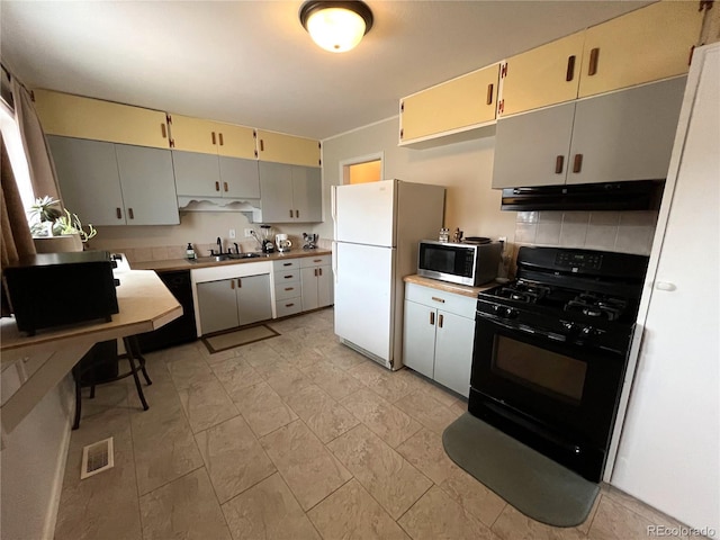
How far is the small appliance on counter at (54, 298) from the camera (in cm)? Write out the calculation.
Edges: (5, 282), (118, 283)
True size: about 34.8 cm
Apparent size = sqrt((118 - 5)^2 + (283 - 282)^2) = 113 px
Focal length: about 290 px
Depth = focal length * true size / apparent size = 290 * 34.8 / 113 = 89.3 cm
